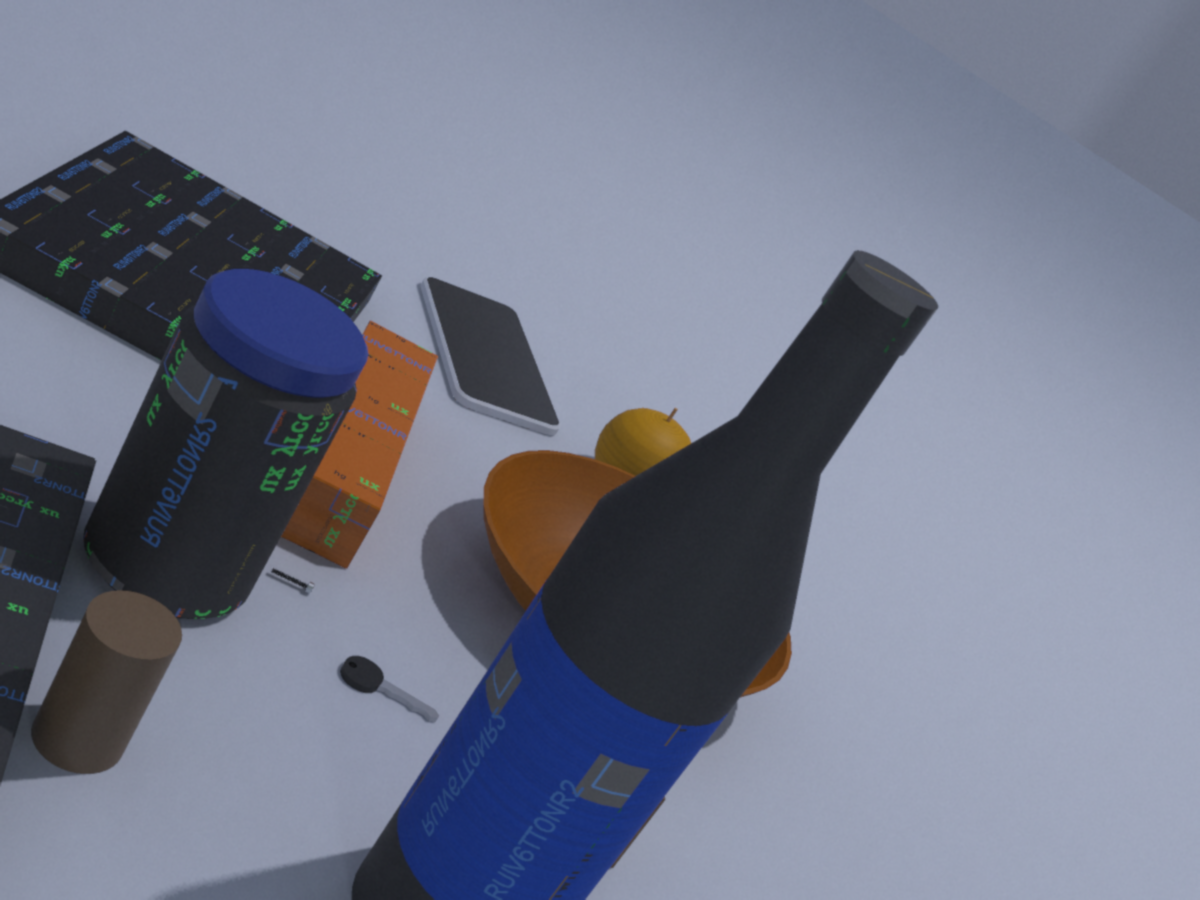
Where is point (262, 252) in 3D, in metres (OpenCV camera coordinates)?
(-0.207, -0.121, 0.875)

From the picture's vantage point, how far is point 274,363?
54.3 cm

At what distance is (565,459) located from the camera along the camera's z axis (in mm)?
823

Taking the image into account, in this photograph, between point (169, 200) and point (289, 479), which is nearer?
point (289, 479)

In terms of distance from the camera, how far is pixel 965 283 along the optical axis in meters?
1.992

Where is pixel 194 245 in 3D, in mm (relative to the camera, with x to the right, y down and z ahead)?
(-238, -120, 836)

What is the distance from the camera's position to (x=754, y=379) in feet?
4.009

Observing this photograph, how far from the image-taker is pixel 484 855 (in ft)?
1.586

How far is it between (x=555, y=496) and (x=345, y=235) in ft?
1.024

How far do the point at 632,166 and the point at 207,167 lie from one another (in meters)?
0.672

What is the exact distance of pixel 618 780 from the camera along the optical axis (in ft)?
1.524

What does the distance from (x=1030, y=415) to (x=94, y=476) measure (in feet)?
3.893

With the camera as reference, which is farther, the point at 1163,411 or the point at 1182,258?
the point at 1182,258

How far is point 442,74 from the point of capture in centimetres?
148.2

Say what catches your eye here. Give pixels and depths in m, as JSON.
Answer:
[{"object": "key", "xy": [374, 680], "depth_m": 0.634}, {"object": "cylinder", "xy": [105, 682], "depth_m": 0.492}]

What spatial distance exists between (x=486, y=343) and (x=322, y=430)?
16.17 inches

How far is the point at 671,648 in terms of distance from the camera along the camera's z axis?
439mm
